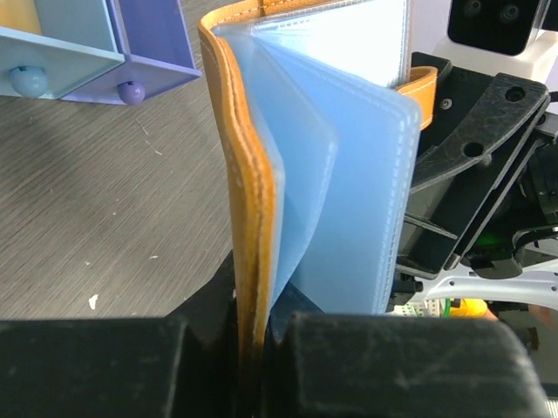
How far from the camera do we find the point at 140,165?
317 millimetres

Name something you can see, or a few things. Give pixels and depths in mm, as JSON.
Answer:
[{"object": "card holder", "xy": [248, 173], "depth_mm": 65}]

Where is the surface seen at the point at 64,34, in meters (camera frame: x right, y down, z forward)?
(-0.140, -0.114, 0.236)

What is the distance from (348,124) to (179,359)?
64 millimetres

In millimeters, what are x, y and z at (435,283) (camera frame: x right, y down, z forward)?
(183, 87, 452)

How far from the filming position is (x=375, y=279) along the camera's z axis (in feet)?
0.316

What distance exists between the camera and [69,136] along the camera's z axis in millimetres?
262

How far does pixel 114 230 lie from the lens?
283mm

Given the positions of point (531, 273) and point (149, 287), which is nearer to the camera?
point (149, 287)

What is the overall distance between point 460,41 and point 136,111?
25.0 cm

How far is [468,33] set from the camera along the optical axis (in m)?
0.206

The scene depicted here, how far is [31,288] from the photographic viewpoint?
22.3cm

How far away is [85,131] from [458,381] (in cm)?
30.0

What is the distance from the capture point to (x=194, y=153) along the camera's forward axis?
38.3 centimetres

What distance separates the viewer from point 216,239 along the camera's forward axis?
39.2 cm

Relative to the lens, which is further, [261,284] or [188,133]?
[188,133]

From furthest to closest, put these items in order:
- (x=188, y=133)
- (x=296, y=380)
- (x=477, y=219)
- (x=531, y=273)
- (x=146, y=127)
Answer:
(x=531, y=273), (x=188, y=133), (x=146, y=127), (x=477, y=219), (x=296, y=380)

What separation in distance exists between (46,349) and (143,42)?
1.049 ft
